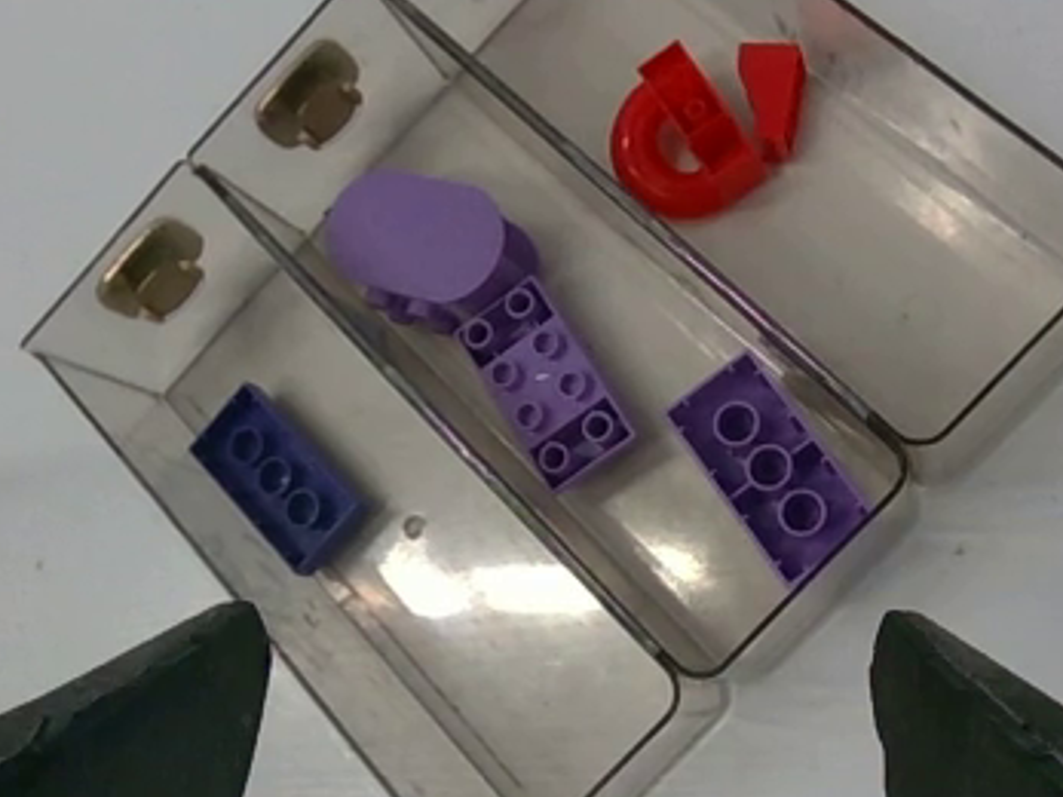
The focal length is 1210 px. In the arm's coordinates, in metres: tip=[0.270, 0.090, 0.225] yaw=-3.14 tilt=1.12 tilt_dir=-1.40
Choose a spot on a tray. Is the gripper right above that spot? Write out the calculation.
Tray: pixel (1012, 219)
Spot straight below the gripper: (835, 704)
Offset right in the picture ~ 0.058 m
Offset up in the picture ~ 0.139 m
Picture right, in the arm's axes = (cos(yaw), sin(yaw)) = (cos(-3.14), sin(-3.14)) = (-1.000, -0.002)
Picture up, in the arm's axes = (-sin(yaw), cos(yaw)) = (0.002, -1.000)
Move = offset right * picture right + offset up * picture up = 0.058 * (-1.000, -0.002) + 0.139 * (0.002, -1.000) = (-0.058, -0.139) m
New position = tip + move = (0.270, 0.090) + (-0.058, -0.139) = (0.212, -0.049) m
Distance to move = sqrt((-0.058)**2 + (-0.139)**2) = 0.151 m
Lined up (within 0.02 m)? 0.151 >= 0.02, so no
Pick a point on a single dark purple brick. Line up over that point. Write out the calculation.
Single dark purple brick: pixel (277, 470)
Spot straight below the gripper: (835, 704)
Offset right in the picture ~ -0.179 m
Offset up in the picture ~ 0.078 m
Picture right, in the arm's axes = (cos(yaw), sin(yaw)) = (cos(-3.14), sin(-3.14)) = (-1.000, -0.002)
Picture up, in the arm's axes = (-sin(yaw), cos(yaw)) = (0.002, -1.000)
Move = offset right * picture right + offset up * picture up = -0.179 * (-1.000, -0.002) + 0.078 * (0.002, -1.000) = (0.179, -0.078) m
New position = tip + move = (0.270, 0.090) + (0.179, -0.078) = (0.449, 0.012) m
Distance to move = sqrt(0.179**2 + (-0.078)**2) = 0.195 m
Already lined up (within 0.02 m)? 0.195 >= 0.02, so no
